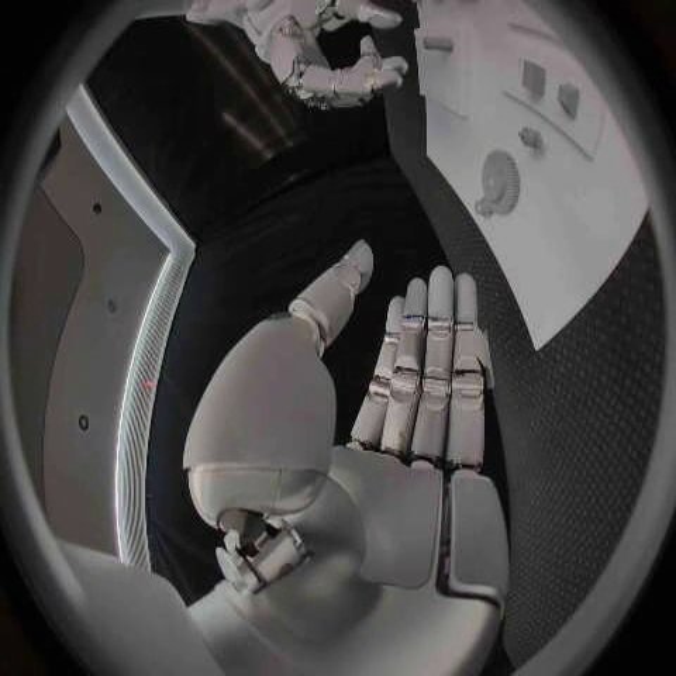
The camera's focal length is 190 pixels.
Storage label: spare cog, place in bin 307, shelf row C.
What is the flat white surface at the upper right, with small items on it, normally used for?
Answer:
It is used for holding objects or working on them.
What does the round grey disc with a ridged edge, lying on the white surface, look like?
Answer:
A gear
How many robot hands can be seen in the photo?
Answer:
There are two robot hands.
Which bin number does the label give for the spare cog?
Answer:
The label says bin 307.
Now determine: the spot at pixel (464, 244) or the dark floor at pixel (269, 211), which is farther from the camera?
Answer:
dark floor at pixel (269, 211)
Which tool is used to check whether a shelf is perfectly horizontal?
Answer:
A spirit level
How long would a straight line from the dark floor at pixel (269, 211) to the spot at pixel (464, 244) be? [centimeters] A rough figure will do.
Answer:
144
